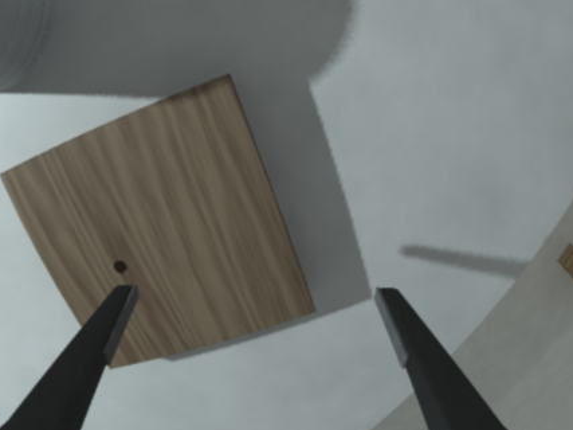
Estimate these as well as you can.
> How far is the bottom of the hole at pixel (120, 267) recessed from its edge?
about 0.5 cm
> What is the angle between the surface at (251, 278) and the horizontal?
about 0°
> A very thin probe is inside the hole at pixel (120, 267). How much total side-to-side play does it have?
about 0.7 cm
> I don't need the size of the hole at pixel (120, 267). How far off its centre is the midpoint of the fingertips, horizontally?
about 6.3 cm
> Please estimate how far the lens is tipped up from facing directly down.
about 22°
